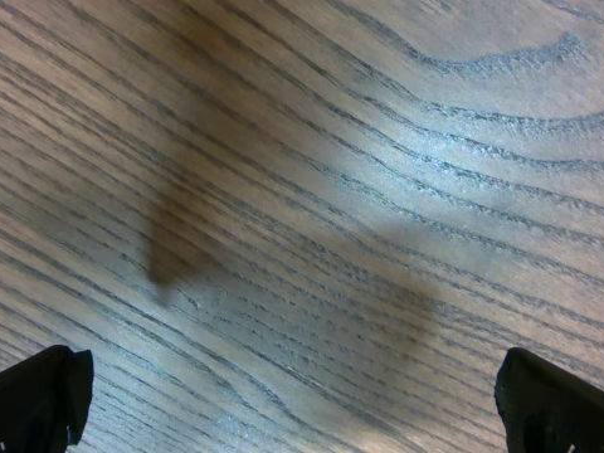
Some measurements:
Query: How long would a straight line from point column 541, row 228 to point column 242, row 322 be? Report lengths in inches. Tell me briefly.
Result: It comes to 3.7 inches.
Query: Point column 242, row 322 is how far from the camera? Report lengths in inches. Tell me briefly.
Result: I'd estimate 5.0 inches.
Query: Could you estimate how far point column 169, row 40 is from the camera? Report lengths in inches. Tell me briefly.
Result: About 4.2 inches from the camera.
